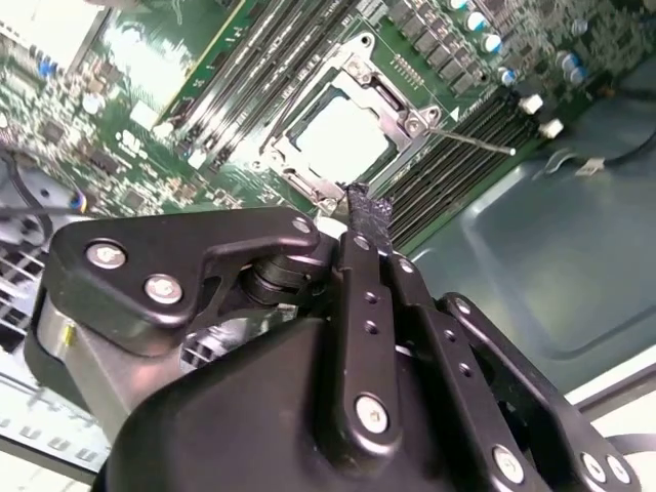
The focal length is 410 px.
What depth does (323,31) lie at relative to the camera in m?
0.211

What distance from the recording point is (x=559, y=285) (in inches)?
7.21

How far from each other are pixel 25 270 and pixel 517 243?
1.021 feet

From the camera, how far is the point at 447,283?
239mm

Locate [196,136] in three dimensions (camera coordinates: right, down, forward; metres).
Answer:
(-0.075, -0.062, 0.235)

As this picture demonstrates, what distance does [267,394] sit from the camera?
0.217 ft

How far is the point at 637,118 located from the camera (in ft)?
0.656

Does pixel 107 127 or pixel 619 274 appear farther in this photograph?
pixel 107 127

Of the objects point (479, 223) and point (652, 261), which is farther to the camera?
point (479, 223)

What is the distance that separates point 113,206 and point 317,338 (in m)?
0.234

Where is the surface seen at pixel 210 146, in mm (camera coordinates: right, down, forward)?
(-68, -57, 238)

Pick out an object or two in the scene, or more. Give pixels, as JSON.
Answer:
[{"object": "thin wire lever", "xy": [470, 139]}]

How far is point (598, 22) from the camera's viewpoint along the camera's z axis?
0.689ft

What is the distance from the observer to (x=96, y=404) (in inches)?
2.67

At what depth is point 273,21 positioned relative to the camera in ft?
0.678

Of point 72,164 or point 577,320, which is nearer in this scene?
point 577,320

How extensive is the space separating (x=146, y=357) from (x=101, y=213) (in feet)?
0.757

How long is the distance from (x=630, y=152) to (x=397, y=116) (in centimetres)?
11.5
